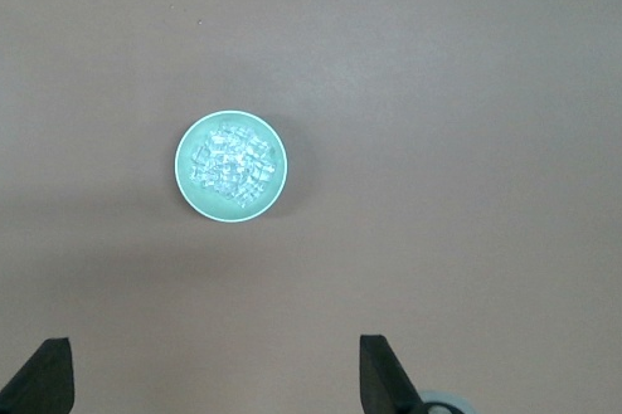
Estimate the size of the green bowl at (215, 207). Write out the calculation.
Physical span ~ 13.7 cm
Opposite edges: (231, 111), (231, 222)
Apparent span = 222 - 111 = 111 px
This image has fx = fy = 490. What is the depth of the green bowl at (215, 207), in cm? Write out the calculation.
Depth = focal length * physical span / apparent span = 490 * 13.7 / 111 = 60.5 cm
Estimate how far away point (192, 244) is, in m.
0.648
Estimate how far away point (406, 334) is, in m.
0.656
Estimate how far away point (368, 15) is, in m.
0.613
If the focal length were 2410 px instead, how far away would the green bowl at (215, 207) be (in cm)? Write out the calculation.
Depth = focal length * physical span / apparent span = 2410 * 13.7 / 111 = 297.5 cm
